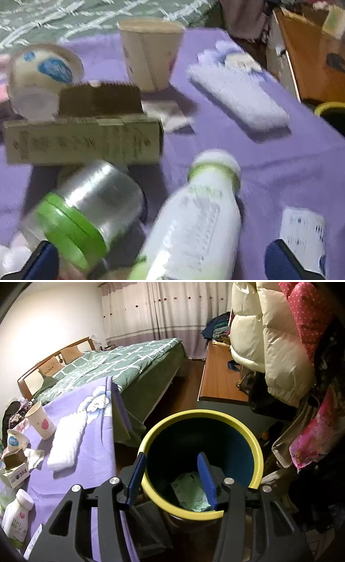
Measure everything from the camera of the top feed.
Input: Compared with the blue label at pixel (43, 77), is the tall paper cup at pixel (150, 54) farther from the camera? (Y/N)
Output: Y
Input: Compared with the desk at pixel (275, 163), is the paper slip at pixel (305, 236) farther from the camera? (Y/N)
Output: N
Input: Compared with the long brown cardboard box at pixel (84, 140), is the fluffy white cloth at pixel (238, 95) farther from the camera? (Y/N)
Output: Y
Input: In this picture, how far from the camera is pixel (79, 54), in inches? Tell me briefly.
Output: From the lens, pixel (79, 54) is about 16.9 inches away.
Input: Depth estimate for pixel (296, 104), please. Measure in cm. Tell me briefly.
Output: From the viewpoint of this photo, pixel (296, 104) is 36.5 centimeters away.
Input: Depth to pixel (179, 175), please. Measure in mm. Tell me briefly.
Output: In this image, the depth of pixel (179, 175) is roughly 243 millimeters.
